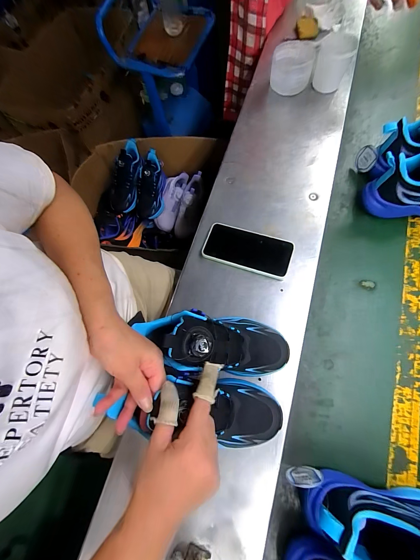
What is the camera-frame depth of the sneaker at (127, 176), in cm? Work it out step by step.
Opposite edges: (131, 139), (120, 214)
True size across the view ≈ 25.6 cm
Size in pixels = √((131 - 120)² + (214 - 139)²) = 76 px
Focal length ≈ 240 px
Distance = focal length · true size / size in pixels = 240 · 25.6 / 76 = 80.8 cm
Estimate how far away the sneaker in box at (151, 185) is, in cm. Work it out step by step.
Opposite edges: (154, 149), (147, 220)
True size across the view ≈ 25.5 cm
Size in pixels = √((154 - 147)² + (220 - 149)²) = 71 px
Distance = focal length · true size / size in pixels = 240 · 25.5 / 71 = 86.2 cm
